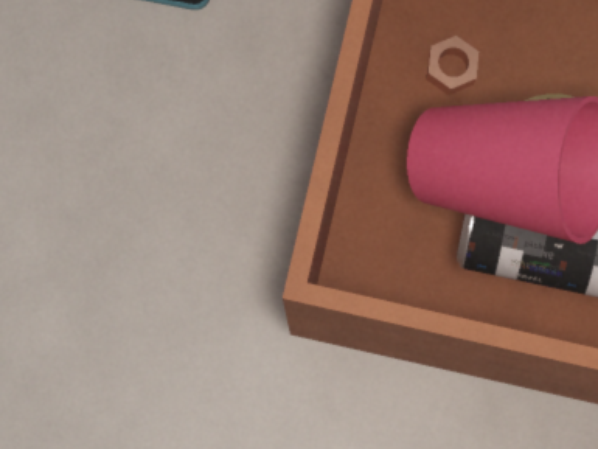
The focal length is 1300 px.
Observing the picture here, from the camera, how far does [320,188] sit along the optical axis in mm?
637

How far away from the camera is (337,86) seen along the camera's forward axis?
64.6cm

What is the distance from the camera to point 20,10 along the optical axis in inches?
34.78

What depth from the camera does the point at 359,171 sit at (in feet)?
2.820

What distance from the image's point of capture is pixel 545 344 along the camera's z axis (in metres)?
0.624
